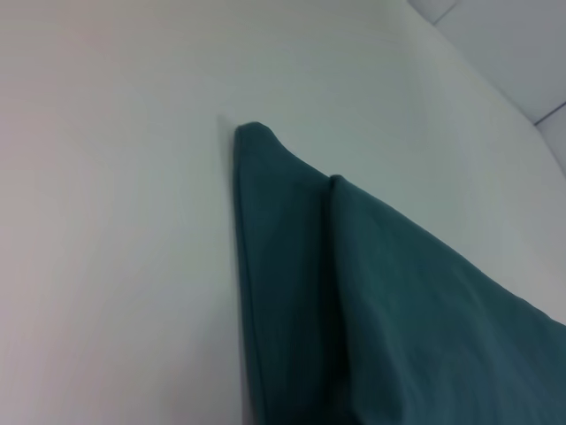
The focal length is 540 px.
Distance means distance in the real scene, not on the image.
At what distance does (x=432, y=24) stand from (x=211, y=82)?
2.721ft

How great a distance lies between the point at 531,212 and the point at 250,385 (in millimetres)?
645

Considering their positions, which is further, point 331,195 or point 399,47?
point 399,47

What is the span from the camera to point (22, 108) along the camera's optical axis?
22.2 cm

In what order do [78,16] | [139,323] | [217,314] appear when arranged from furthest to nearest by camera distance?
[78,16]
[217,314]
[139,323]

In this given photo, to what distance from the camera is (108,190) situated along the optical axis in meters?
0.23

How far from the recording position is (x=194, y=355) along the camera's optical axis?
0.21 metres

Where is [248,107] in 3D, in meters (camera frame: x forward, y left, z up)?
(0.354, 0.019, 0.071)

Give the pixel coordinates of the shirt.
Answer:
(398, 310)

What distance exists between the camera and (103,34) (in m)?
0.29

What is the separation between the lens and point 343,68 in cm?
53.5

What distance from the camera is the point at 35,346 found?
17.4 cm

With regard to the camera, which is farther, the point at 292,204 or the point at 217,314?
the point at 292,204

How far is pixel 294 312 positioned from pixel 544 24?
103.4cm

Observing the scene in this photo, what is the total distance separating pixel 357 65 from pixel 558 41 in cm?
72.8

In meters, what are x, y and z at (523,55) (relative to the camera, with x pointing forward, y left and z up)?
(1.107, -0.502, 0.328)

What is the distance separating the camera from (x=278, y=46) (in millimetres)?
448

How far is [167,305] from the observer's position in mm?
218
